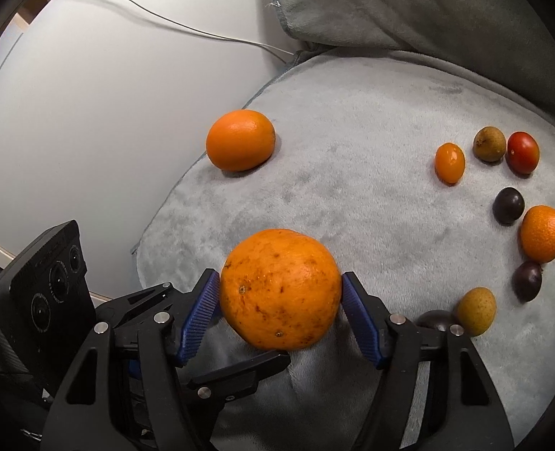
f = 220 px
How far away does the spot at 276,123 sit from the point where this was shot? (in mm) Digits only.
243

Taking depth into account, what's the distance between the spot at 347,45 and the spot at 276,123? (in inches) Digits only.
6.4

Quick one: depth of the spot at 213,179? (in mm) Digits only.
251

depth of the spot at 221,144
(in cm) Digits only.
20.0

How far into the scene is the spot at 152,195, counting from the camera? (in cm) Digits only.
29.2

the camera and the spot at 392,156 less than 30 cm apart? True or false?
true

